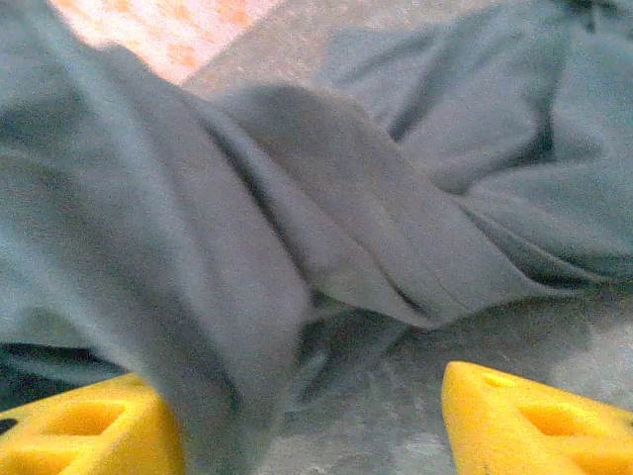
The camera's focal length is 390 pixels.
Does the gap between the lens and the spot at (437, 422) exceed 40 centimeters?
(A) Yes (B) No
B
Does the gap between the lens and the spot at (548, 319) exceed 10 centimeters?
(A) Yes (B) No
A
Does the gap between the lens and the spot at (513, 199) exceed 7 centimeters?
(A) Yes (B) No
A
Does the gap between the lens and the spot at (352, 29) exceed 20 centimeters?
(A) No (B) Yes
B
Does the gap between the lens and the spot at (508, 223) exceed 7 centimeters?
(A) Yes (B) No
A
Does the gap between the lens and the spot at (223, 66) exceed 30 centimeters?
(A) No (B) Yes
B
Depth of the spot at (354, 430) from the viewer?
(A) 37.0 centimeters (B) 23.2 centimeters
B
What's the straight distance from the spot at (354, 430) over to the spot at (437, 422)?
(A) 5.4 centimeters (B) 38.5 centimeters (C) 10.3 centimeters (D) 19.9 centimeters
A
